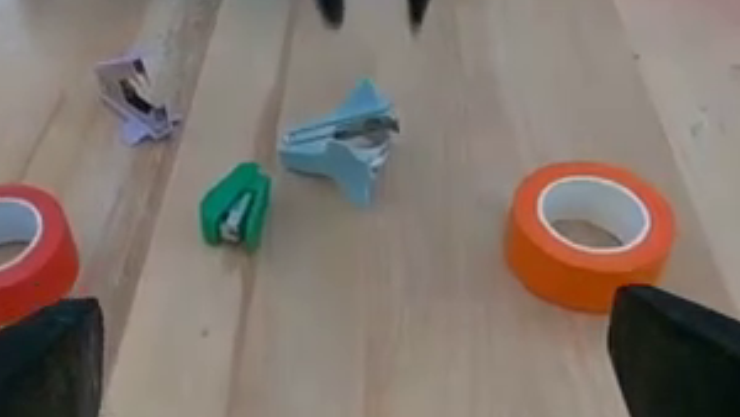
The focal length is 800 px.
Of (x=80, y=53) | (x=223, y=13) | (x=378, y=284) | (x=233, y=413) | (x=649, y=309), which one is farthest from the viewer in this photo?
(x=223, y=13)

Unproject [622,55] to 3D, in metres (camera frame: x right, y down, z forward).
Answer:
(0.135, -0.083, 0.446)

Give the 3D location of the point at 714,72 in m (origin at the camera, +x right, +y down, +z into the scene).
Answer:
(0.178, -0.072, 0.436)

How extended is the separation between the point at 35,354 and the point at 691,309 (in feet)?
0.25

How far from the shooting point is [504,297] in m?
0.32

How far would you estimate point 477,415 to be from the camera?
0.938 feet

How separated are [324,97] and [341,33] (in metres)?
0.06

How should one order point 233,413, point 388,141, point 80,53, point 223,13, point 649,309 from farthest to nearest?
point 223,13, point 80,53, point 388,141, point 233,413, point 649,309

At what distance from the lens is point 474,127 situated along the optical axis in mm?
400

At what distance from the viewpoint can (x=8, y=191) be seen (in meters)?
0.32

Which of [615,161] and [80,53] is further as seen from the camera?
[80,53]

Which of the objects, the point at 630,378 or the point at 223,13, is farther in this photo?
the point at 223,13

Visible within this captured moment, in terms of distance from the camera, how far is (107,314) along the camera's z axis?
1.017ft

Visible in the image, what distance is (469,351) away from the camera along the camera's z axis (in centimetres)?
30.5

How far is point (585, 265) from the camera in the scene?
12.07 inches

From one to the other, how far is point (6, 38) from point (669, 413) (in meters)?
0.45

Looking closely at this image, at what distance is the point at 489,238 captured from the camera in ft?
1.14

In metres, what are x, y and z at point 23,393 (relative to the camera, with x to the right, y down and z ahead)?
(-0.035, 0.018, 0.077)

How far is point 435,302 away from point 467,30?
0.656ft

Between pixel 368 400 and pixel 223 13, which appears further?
pixel 223 13

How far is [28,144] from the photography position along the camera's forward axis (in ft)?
1.25

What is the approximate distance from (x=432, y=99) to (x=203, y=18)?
15.3cm

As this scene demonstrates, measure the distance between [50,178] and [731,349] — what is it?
337 millimetres
